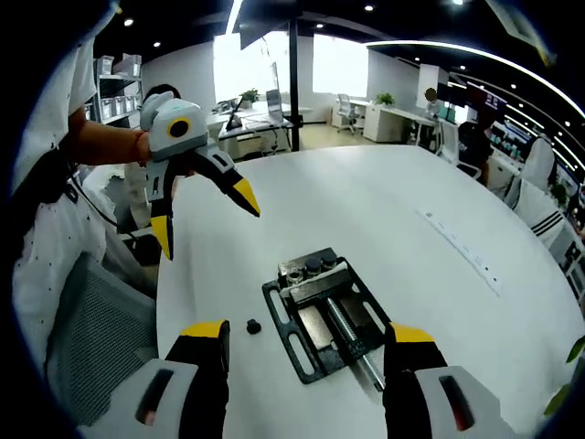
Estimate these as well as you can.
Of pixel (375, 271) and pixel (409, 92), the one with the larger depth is pixel (409, 92).
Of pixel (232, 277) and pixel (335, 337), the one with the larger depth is pixel (232, 277).
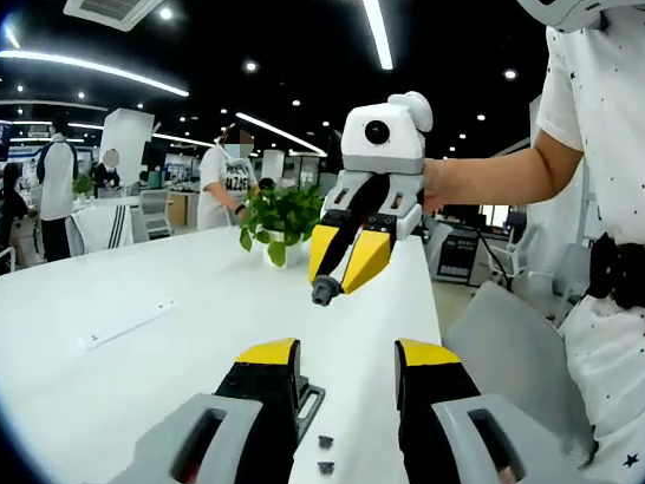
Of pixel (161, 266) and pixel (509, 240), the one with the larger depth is pixel (509, 240).
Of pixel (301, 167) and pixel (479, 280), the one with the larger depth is pixel (301, 167).
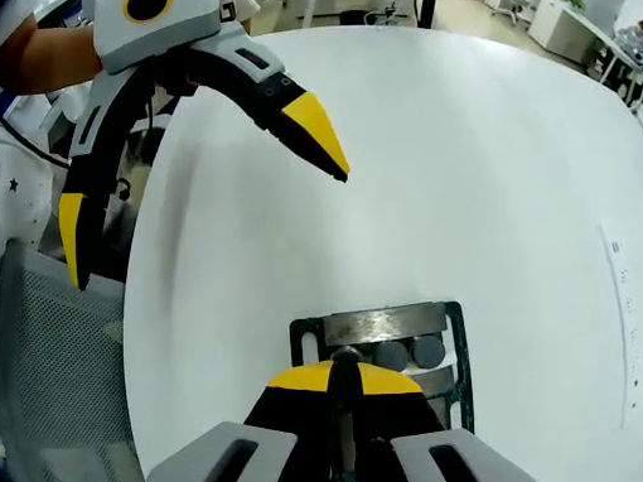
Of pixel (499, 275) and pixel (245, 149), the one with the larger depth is pixel (245, 149).
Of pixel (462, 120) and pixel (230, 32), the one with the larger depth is pixel (462, 120).
